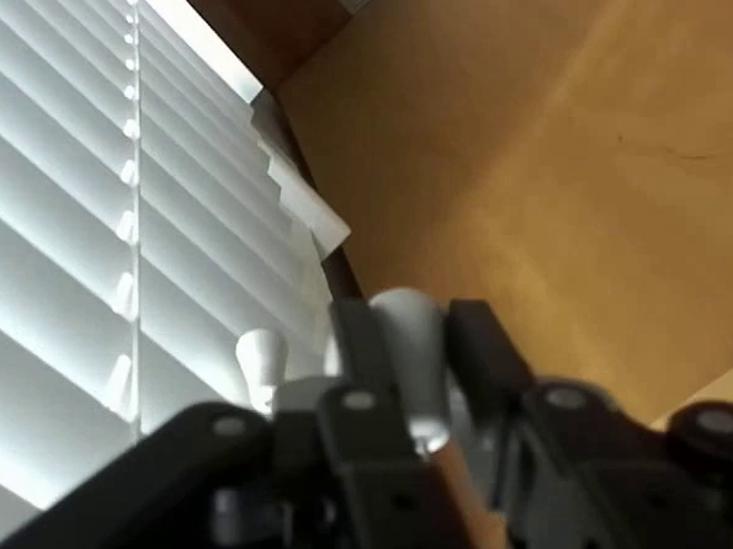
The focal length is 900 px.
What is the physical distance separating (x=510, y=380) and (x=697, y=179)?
551 millimetres

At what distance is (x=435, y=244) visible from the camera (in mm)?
782

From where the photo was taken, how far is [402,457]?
0.11m

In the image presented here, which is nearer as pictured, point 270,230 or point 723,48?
point 270,230

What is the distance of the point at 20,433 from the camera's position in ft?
0.54

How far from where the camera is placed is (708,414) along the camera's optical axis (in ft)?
0.42

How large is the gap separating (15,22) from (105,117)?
0.157ft

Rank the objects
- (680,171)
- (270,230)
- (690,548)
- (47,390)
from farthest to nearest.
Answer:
1. (680,171)
2. (270,230)
3. (47,390)
4. (690,548)

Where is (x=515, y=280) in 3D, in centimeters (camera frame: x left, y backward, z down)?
(-10.9, -69.8, 0.4)

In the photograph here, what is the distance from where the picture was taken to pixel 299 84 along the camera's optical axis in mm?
1129

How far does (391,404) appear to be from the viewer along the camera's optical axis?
0.13 meters

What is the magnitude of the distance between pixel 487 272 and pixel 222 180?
340mm

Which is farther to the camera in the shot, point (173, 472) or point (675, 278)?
point (675, 278)

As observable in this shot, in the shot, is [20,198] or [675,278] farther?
[675,278]

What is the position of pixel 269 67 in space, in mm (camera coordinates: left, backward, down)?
(125, -1148, -266)

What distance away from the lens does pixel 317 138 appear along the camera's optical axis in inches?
40.21

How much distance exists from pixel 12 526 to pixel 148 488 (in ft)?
0.19

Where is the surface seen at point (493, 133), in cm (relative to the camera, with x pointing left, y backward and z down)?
(-10.9, -82.2, -12.5)

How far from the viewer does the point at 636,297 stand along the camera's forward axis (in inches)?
24.47

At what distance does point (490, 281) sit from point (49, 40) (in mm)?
438

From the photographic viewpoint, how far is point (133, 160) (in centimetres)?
33.4

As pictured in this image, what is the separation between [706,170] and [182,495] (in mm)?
605

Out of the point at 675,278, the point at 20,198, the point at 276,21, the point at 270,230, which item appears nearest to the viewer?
the point at 20,198
